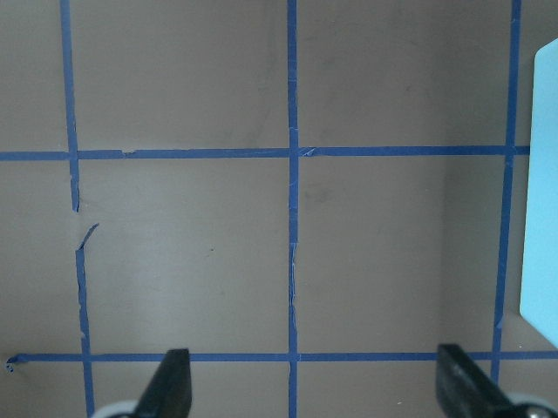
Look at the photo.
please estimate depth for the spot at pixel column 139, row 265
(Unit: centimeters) In camera coordinates, the spot at pixel column 139, row 265 has a depth of 46.4 centimetres.
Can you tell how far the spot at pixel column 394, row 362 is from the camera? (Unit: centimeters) Along the camera's viewing axis, the spot at pixel column 394, row 362 is 47.3 centimetres out.
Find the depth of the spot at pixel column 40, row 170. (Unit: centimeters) The distance from the camera to the spot at pixel column 40, row 170 is 45.2 centimetres.
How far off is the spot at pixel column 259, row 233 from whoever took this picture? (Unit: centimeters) The distance from the camera to the spot at pixel column 259, row 233 is 45.9 centimetres.
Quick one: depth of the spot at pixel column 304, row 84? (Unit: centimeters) The spot at pixel column 304, row 84 appears at a camera distance of 44.0 centimetres.
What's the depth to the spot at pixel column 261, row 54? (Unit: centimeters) From where the picture was taken, the spot at pixel column 261, row 54 is about 43.7 centimetres away.
